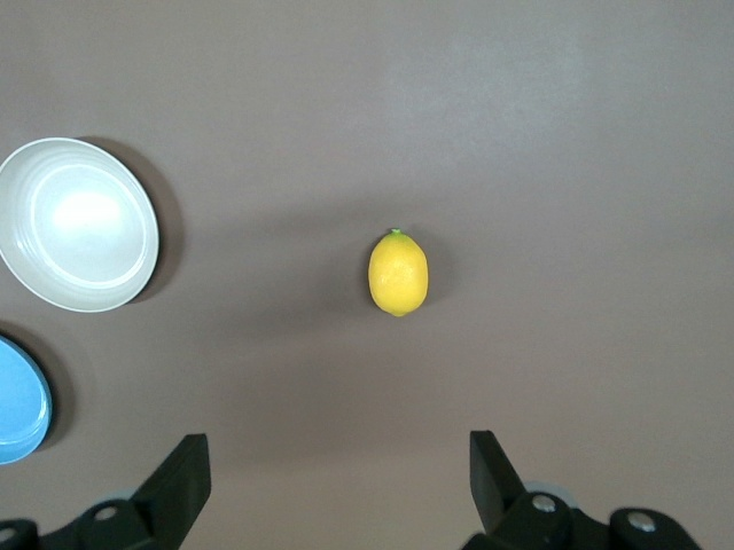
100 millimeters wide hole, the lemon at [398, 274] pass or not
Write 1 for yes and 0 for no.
1
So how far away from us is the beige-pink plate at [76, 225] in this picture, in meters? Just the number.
0.51
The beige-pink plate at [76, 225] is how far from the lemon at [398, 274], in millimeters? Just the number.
380
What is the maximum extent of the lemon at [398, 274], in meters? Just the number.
0.09
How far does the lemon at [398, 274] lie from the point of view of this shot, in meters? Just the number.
0.44
